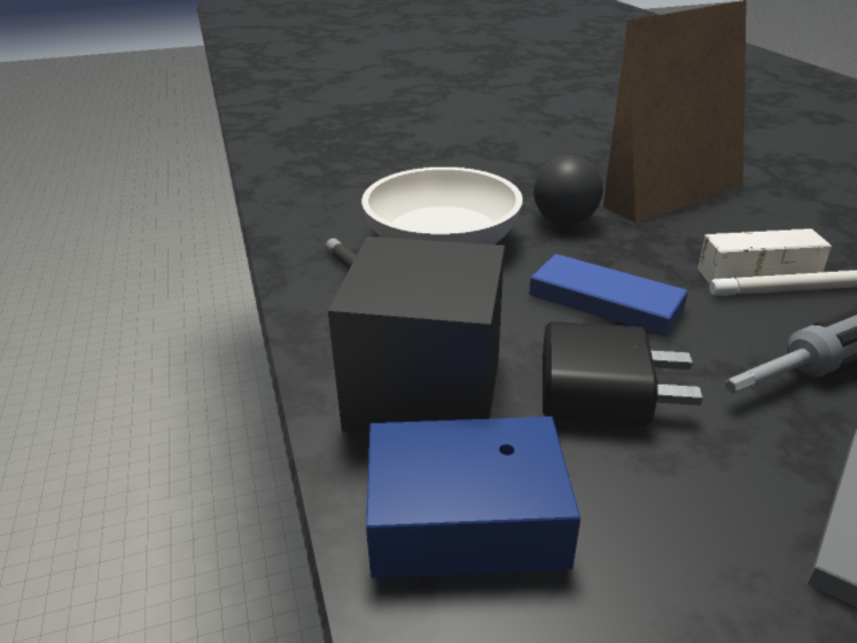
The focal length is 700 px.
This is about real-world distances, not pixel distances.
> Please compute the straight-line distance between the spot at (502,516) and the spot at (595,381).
approximately 7.6 cm
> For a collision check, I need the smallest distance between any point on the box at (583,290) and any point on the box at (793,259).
approximately 2.7 cm
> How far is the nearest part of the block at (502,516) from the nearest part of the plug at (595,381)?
approximately 2.0 cm
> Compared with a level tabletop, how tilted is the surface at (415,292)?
approximately 0°
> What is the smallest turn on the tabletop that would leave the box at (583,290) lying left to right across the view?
approximately 33°
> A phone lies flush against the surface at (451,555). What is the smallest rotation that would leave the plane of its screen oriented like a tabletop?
approximately 90°
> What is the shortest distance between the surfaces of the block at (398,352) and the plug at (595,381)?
approximately 1.9 cm
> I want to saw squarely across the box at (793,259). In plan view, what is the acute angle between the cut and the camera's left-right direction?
approximately 86°
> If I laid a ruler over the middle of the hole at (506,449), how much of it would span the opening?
approximately 0.5 cm
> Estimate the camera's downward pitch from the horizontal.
approximately 34°
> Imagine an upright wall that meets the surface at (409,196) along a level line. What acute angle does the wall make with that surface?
approximately 33°
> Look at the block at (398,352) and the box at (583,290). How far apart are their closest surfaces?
approximately 5.4 cm
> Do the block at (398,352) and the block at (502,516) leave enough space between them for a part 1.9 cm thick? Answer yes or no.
no
